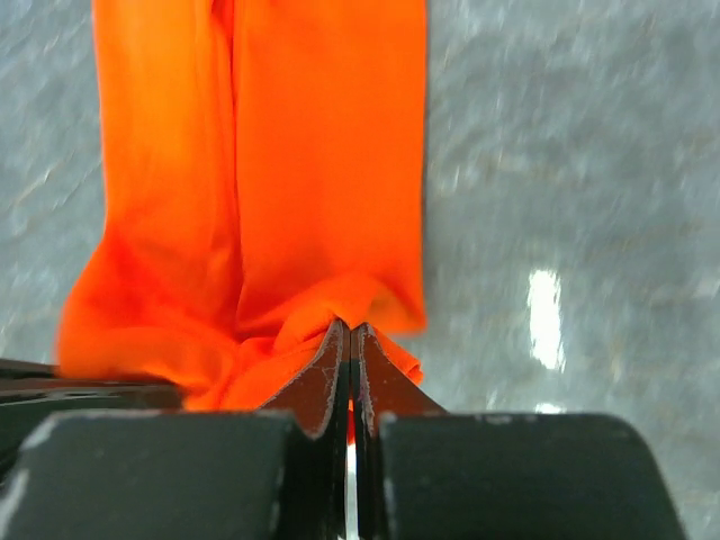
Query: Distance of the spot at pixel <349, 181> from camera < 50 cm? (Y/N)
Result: Y
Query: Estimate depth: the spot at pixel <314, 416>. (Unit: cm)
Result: Maybe 7.4 cm.
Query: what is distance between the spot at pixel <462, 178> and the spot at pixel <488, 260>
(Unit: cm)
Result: I'd say 4.8 cm.
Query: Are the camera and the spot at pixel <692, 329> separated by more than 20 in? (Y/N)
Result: N
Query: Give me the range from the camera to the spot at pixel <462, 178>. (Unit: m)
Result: Depth: 0.244 m.
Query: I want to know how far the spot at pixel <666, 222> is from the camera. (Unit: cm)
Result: 22.2 cm or so.
